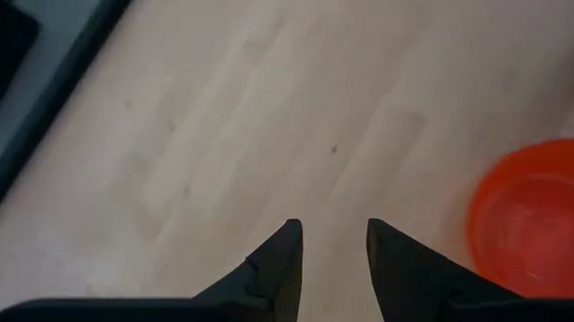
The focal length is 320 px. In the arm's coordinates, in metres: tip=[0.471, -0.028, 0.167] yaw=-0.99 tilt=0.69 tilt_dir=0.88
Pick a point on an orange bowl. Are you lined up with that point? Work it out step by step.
Orange bowl: at (546, 221)
Spot straight below the gripper: (367, 261)
Error right in the image ≈ 0.130 m
Error up in the image ≈ 0.026 m
Image right, in the arm's axes = (cos(yaw), sin(yaw)) = (cos(-0.99), sin(-0.99)) = (0.549, -0.836)
Image up, in the arm's axes = (-sin(yaw), cos(yaw)) = (0.836, 0.549)
Move = error right * image right + error up * image up = 0.130 * (0.549, -0.836) + 0.026 * (0.836, 0.549) = (0.093, -0.094) m
Target = tip + move = (0.471, -0.028) + (0.093, -0.094) = (0.564, -0.122) m
Length of the move = sqrt(0.093^2 + (-0.094)^2) = 0.132 m
Lined up (within 0.02 m)? 0.132 >= 0.02, so no
